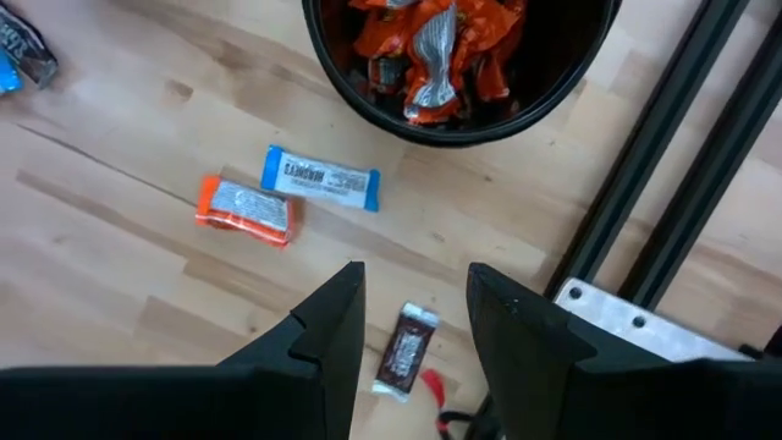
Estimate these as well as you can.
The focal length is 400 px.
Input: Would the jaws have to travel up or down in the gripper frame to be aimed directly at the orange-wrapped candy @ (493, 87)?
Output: It's up in the gripper's frame.
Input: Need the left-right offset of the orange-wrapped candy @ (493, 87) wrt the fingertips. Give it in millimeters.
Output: Approximately 57 millimeters right.
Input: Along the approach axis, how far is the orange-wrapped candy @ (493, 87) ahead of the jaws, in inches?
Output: 7.0 inches forward.
